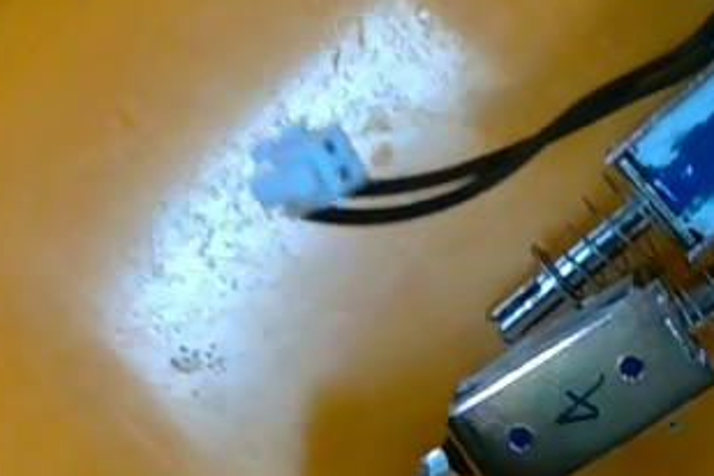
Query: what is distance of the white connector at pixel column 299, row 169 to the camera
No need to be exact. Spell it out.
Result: Twelve centimetres
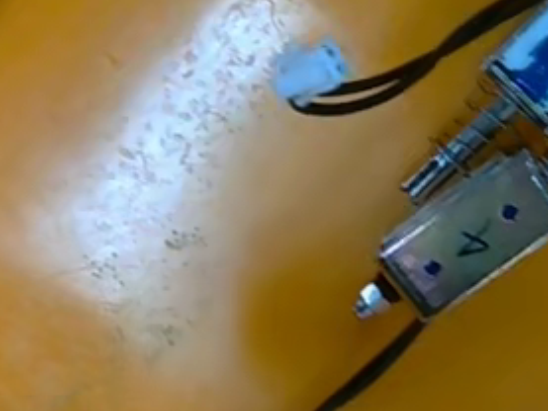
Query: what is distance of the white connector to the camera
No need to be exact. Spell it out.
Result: Fourteen centimetres
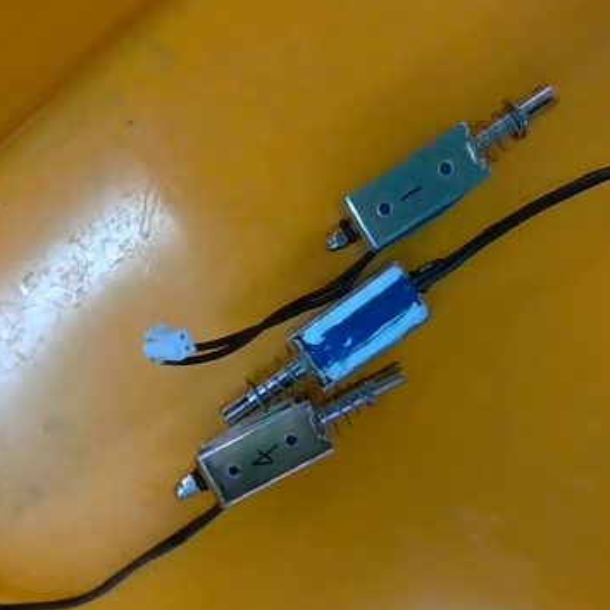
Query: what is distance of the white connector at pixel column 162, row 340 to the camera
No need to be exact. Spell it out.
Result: Seventeen centimetres
